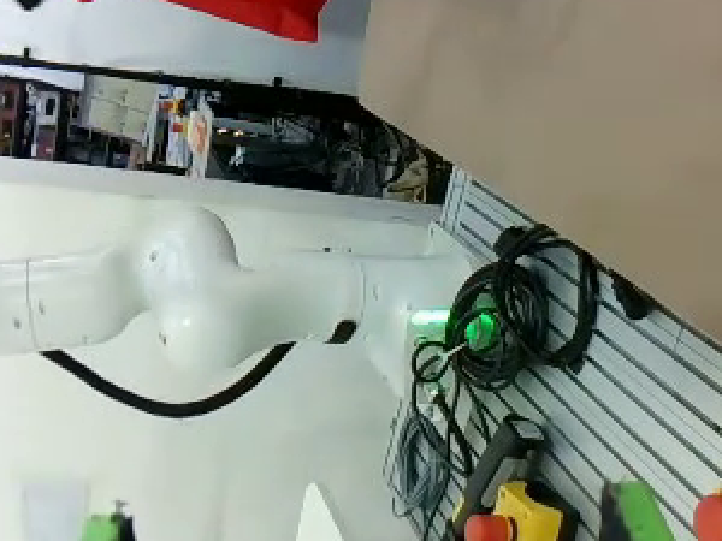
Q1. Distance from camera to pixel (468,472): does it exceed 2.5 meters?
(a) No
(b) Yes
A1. a

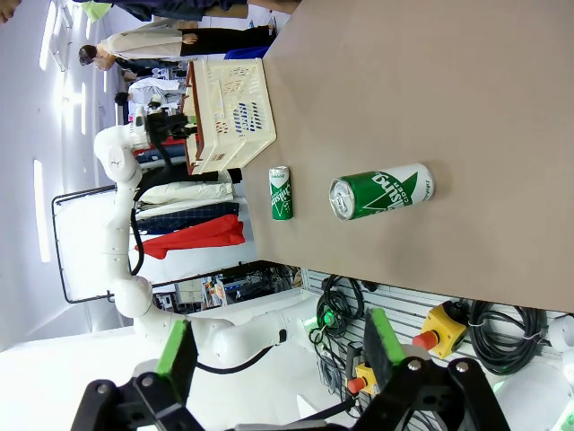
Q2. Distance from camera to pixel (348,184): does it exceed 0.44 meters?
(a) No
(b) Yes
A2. a

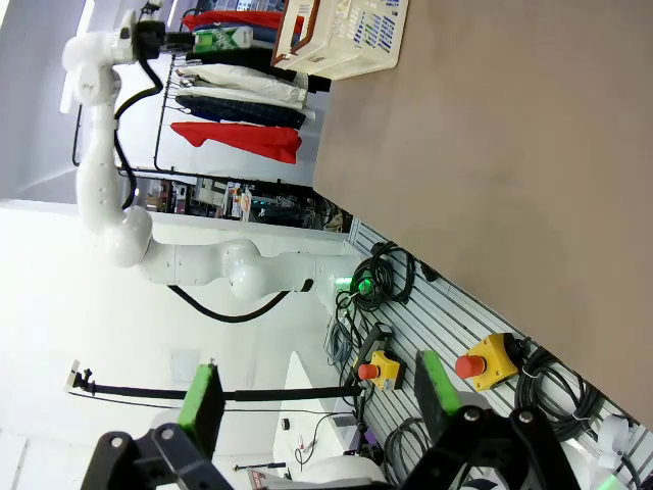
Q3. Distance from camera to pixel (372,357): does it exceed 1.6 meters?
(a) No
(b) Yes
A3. a

